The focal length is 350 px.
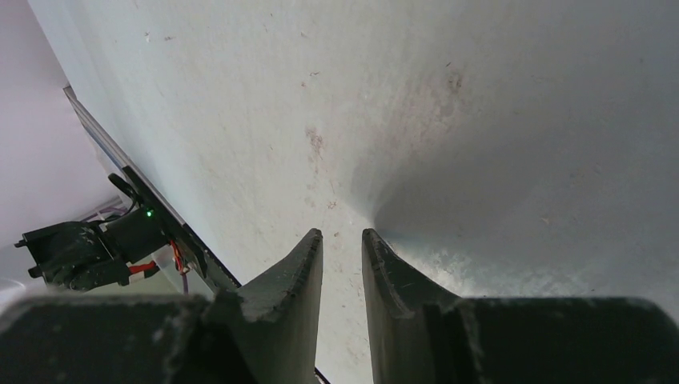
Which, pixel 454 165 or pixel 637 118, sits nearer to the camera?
pixel 637 118

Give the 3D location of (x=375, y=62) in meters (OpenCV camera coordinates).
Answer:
(0.010, -0.040, 0.105)

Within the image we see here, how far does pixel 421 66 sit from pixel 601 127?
46 mm

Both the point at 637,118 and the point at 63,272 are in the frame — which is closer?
the point at 637,118

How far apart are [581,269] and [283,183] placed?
138mm

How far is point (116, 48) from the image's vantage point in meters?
0.274

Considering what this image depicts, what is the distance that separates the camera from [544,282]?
103 mm

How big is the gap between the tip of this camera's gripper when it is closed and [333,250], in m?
0.040

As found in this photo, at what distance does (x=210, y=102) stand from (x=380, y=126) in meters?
0.128

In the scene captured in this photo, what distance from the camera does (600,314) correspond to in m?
0.033

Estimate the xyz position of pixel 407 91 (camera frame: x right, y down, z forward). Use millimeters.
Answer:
(19, -30, 103)

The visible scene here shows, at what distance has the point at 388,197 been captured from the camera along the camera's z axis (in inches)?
5.23

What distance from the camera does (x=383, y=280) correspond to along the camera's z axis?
0.088 metres

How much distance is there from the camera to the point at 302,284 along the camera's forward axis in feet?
0.299

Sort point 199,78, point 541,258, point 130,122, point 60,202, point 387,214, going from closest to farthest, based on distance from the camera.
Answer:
point 541,258
point 387,214
point 199,78
point 130,122
point 60,202

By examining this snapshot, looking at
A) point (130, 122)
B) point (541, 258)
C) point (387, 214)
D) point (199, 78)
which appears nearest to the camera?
point (541, 258)

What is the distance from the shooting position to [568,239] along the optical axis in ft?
0.297

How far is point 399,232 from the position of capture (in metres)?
0.139

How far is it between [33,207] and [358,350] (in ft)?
2.405

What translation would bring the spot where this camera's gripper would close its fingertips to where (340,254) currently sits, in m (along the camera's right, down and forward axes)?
(0.000, 0.015, 0.034)

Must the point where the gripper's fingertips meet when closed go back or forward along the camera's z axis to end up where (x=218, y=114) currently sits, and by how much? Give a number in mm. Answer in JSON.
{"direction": "forward", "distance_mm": 52}

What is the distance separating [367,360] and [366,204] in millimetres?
139

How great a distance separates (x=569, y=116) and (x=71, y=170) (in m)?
0.825

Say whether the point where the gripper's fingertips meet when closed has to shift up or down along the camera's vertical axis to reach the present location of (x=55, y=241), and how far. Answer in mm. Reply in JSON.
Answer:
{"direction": "down", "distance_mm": 39}

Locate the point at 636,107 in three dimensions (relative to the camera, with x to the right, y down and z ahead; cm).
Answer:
(5.8, -1.7, 6.7)

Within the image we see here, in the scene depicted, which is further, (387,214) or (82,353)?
(387,214)

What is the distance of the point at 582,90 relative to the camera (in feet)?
0.237
